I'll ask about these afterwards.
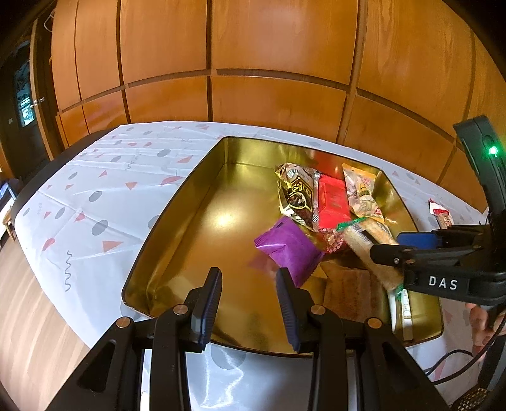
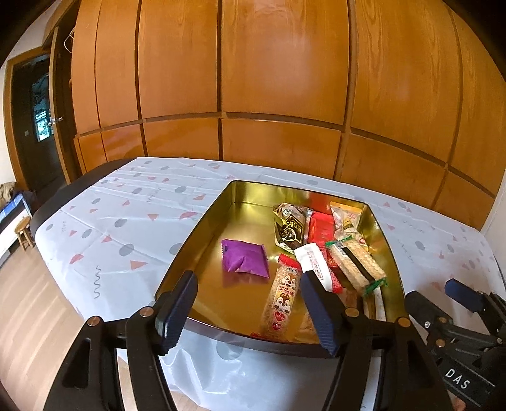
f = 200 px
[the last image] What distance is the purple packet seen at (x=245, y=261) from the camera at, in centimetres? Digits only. 23.6
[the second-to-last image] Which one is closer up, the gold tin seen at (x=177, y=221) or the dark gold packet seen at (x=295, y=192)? gold tin
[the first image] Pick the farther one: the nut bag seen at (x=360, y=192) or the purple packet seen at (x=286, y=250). nut bag
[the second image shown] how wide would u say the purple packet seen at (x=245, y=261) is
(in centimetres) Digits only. 4.0
